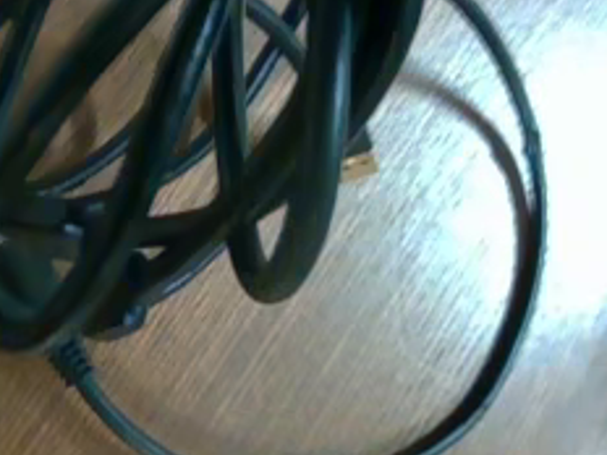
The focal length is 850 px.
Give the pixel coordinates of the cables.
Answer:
(330,58)

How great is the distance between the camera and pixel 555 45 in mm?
308

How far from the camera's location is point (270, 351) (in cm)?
25.6

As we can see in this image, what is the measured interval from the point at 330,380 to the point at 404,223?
0.06 m

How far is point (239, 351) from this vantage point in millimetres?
253

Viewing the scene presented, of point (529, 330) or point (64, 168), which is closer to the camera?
point (64, 168)

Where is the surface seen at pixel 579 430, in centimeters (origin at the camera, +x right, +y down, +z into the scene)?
(9.1, 6.8, 29.0)

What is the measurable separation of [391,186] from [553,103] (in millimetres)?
69

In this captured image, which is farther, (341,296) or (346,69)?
(341,296)

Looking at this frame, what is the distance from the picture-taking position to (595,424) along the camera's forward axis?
11.49 inches

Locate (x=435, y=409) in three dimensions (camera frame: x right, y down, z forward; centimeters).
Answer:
(4.1, 5.8, 27.2)

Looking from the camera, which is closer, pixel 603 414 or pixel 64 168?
pixel 64 168

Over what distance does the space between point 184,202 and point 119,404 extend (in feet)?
0.20

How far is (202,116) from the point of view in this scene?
258 mm

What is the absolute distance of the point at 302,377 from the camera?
258 millimetres

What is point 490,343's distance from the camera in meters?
0.28

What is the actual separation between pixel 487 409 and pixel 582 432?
3.7 centimetres

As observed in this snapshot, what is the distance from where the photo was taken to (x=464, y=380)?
0.28m
